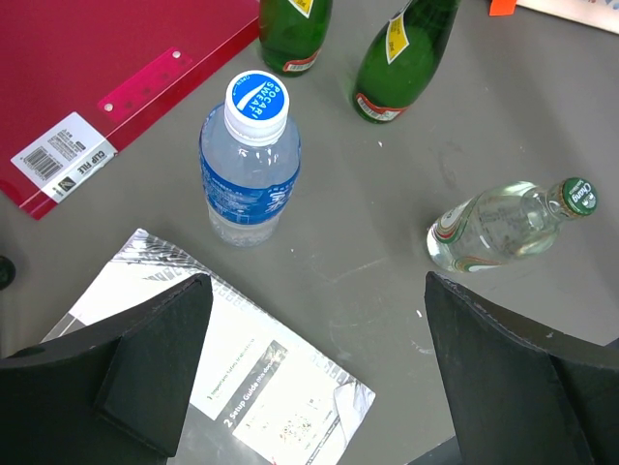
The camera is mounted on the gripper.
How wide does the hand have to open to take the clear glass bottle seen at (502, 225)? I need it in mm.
59 mm

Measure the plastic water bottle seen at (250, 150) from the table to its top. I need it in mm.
207 mm

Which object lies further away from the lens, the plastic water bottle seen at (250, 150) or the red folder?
the red folder

